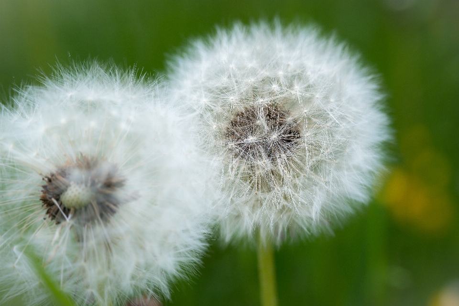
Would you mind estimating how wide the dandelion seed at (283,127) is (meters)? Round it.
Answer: 0.05
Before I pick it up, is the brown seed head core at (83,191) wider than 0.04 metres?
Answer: no
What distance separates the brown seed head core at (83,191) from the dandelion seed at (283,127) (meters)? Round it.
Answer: 0.04
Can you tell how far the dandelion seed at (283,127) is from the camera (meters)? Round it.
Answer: 0.14
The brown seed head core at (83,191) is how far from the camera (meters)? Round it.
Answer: 0.12
